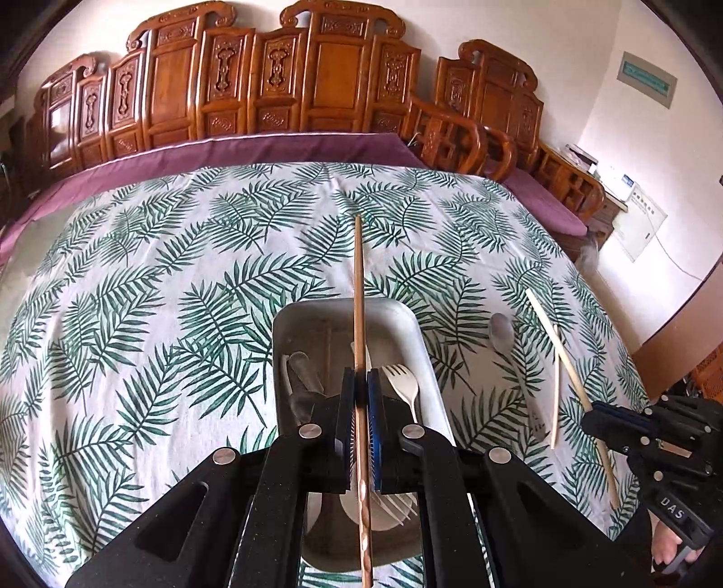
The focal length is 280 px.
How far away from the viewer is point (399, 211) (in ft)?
1.478

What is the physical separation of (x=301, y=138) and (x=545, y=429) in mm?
1100

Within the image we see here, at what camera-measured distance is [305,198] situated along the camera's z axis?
42.7cm

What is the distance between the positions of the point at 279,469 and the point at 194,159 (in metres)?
1.002

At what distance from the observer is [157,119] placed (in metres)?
0.723

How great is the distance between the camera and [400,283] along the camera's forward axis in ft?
1.118

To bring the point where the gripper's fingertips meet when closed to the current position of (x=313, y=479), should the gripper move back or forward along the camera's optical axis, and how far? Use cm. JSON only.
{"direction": "back", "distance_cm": 6.3}

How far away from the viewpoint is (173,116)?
74.5 cm

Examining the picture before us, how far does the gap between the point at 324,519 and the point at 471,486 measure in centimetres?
14.7

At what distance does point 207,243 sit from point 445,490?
1.253 ft

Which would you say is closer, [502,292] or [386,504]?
[386,504]

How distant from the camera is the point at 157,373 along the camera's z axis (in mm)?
214

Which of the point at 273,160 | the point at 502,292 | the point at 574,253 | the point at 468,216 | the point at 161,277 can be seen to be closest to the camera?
the point at 161,277

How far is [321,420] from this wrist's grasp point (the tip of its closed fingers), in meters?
0.045

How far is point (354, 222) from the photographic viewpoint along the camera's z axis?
0.398 metres

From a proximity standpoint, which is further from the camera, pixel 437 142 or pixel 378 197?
pixel 437 142

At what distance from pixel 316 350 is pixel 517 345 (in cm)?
24.9

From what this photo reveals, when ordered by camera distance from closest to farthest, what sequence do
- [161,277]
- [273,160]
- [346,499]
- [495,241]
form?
[346,499] → [161,277] → [495,241] → [273,160]

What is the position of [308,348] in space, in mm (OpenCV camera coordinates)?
(-50, 38, 257)

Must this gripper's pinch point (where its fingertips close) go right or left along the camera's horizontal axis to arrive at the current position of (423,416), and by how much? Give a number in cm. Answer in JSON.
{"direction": "right", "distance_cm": 5.4}

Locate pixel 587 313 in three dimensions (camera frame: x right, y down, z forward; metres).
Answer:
(0.422, 0.010, 0.391)

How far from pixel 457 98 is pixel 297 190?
1.109 m

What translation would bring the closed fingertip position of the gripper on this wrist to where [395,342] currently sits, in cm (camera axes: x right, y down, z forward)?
(3.4, -0.1, 14.0)

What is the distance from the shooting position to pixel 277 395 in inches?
7.24

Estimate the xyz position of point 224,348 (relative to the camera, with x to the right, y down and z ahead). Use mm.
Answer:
(-134, 40, 248)

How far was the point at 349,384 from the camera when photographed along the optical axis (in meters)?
0.110
